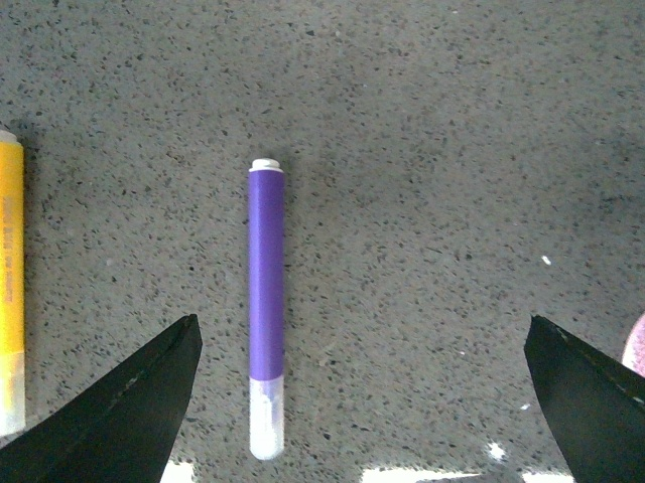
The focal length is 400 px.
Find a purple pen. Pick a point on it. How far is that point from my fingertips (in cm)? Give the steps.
Where the fingertips would meet: at (357, 332), depth: about 10.2 cm
Purple pen: at (265, 175), depth: about 17.4 cm
Forward = object depth - fingertip depth = 17.4 - 10.2 = 7.2 cm
Right of the fingertips: about -3.4 cm
Down from the fingertips: about -5.3 cm
Distance = sqrt(forward^2 + right^2 + down^2) = sqrt(7.2^2 + (-3.4)^2 + (-5.3)^2) = 9.6 cm
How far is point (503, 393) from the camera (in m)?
0.190
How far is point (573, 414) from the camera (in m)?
0.083
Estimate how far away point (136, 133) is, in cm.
18.4
